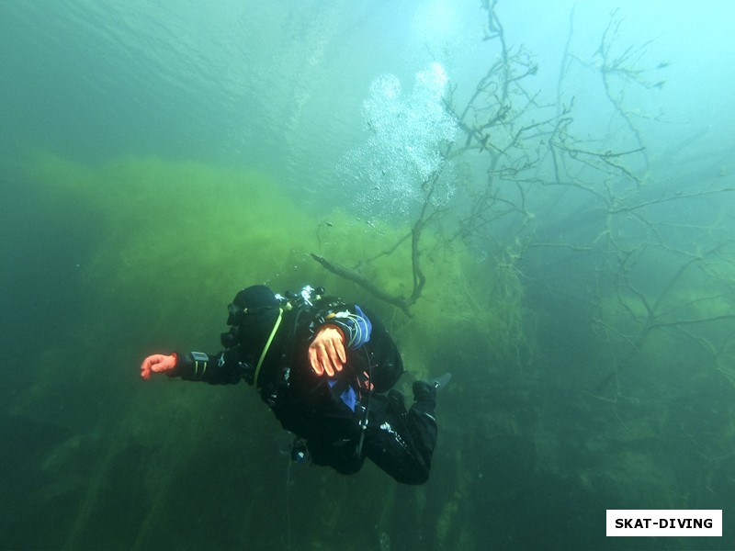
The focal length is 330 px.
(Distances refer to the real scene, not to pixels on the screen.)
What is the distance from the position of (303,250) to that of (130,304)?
384cm

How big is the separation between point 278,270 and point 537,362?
5963 mm

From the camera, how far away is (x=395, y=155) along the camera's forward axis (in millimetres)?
15961

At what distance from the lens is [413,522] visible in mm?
4852

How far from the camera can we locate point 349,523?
15.0 feet

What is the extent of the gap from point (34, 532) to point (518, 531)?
6707 millimetres

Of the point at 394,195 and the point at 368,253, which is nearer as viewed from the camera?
the point at 368,253

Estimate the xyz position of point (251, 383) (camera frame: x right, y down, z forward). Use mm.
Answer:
(-998, 927, 2801)

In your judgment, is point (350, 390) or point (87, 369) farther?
point (87, 369)

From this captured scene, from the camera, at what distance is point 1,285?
7.75m

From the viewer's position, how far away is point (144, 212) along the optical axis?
31.4 ft

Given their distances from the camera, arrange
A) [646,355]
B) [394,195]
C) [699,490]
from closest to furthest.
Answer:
[699,490] < [646,355] < [394,195]

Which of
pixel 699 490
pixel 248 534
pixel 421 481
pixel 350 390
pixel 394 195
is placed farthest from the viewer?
pixel 394 195

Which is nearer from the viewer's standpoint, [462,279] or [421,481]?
[421,481]

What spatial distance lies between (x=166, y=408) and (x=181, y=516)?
1510 mm

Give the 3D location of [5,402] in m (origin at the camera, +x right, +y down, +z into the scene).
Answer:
(-6.11, 2.15, 5.51)

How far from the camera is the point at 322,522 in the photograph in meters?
4.52

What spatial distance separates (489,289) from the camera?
28.2 feet

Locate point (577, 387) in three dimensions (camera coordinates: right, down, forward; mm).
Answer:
(4250, 2278, 6602)

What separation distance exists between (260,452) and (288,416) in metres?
2.53

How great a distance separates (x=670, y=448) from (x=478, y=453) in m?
3.64

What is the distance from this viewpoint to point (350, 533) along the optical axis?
4.53m

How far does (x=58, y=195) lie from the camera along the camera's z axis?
10.6 m
